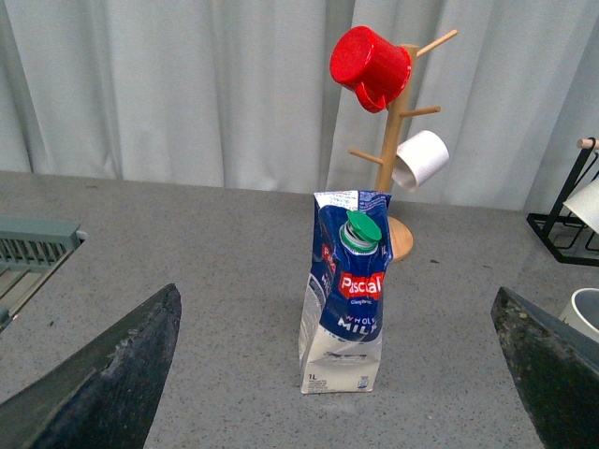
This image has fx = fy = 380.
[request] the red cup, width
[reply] 0.09 metres
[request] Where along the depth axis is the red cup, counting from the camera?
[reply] 0.41 metres
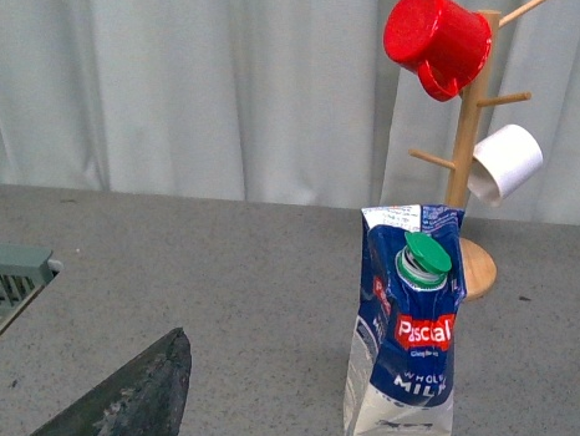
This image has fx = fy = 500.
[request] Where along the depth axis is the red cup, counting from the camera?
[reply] 0.41 metres
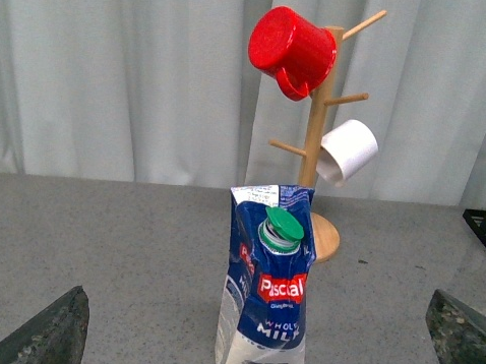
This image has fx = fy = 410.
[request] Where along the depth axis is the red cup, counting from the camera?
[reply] 0.41 metres
